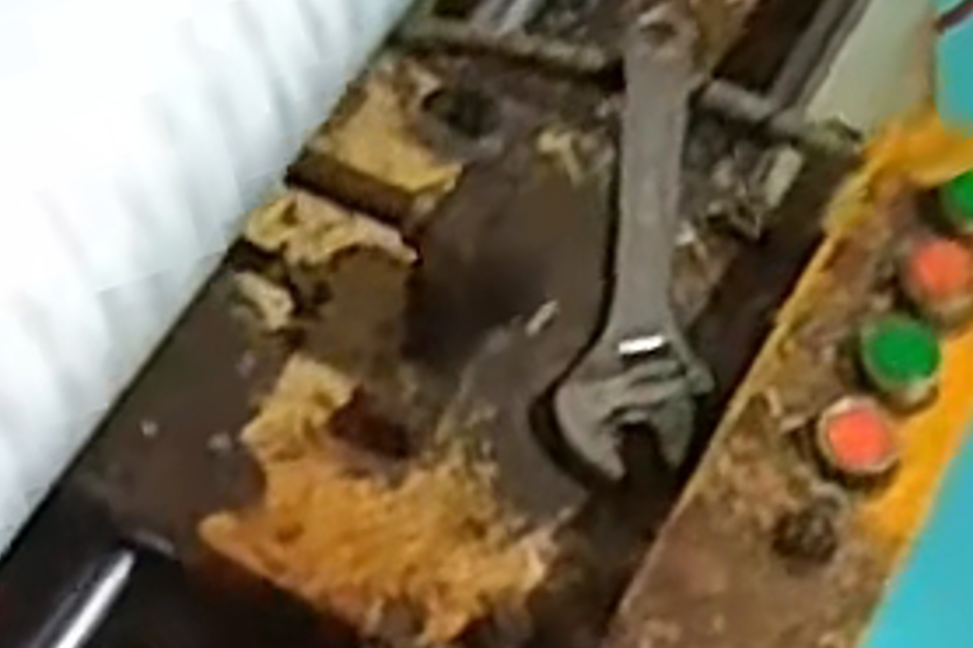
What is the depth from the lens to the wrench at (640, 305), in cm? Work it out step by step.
Edge pixels: (684, 38), (595, 475)
Actual span across the line of sight: about 17.1 cm
Apparent span = sqrt((684 - 595)^2 + (475 - 38)^2) = 446 px
Focal length: about 2100 px
Depth = focal length * actual span / apparent span = 2100 * 17.1 / 446 = 80.5 cm
